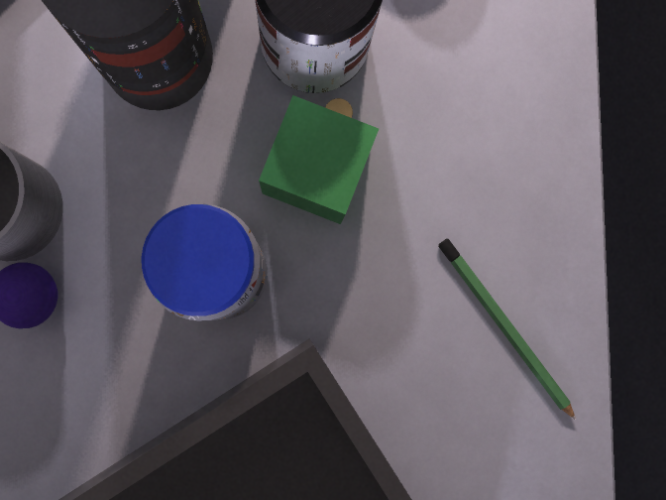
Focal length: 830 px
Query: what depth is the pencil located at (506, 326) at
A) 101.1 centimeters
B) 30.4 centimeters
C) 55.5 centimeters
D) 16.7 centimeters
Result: C
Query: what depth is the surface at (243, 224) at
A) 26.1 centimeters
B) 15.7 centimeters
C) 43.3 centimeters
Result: C
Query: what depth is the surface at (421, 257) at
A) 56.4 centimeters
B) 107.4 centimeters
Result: A
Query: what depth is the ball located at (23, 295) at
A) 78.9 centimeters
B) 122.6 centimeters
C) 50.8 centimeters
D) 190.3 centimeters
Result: C
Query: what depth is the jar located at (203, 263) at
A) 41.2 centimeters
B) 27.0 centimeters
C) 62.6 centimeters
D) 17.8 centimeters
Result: A
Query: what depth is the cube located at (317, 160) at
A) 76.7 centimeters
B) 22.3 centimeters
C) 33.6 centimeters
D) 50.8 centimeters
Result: D
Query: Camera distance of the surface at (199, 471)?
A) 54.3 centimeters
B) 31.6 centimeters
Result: A
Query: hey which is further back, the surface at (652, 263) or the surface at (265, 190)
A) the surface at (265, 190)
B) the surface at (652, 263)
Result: B
